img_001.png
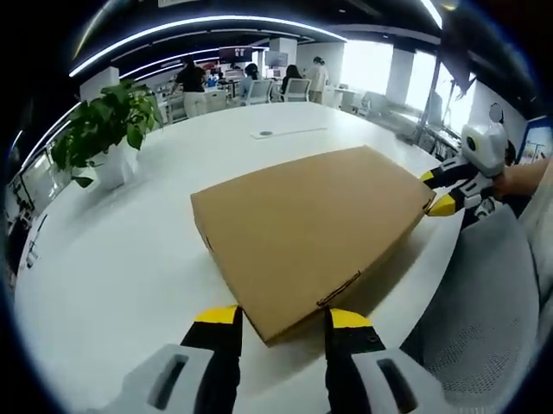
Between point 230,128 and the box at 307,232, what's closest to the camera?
The box at 307,232.
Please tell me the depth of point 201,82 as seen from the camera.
176.6cm.
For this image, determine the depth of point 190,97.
184.6cm.
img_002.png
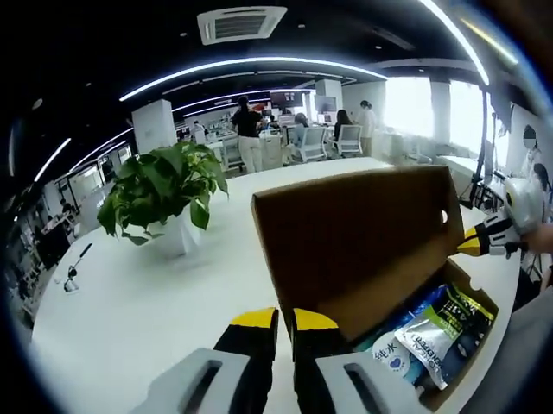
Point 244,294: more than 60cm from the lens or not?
No.
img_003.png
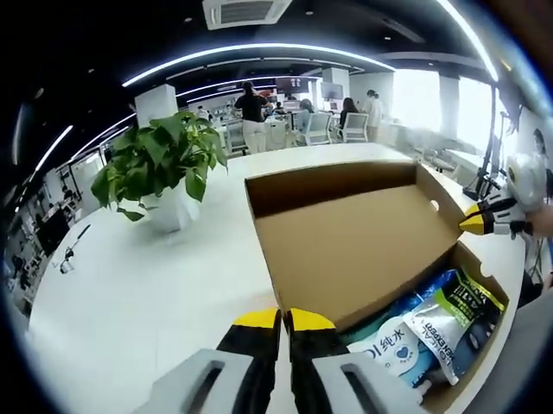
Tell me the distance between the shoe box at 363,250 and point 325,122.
274.8cm.
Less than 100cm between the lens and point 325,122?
No.
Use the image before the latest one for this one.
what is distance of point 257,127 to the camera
238.9cm.
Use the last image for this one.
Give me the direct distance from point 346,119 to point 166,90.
473.0cm.
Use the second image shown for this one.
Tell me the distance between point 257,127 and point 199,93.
409.5cm.
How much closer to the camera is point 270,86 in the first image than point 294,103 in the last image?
44.3cm.
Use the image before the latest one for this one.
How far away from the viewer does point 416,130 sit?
313.7cm.
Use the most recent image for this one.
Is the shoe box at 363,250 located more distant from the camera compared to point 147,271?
No.
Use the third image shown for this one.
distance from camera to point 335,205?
22.7cm.
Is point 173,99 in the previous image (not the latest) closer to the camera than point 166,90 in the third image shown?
No.
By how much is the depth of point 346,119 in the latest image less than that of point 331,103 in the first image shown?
101.9cm.
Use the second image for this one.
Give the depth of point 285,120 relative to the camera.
283.3cm.
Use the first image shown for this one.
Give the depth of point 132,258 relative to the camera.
21.2cm.
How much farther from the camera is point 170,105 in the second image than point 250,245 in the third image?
355.9cm.
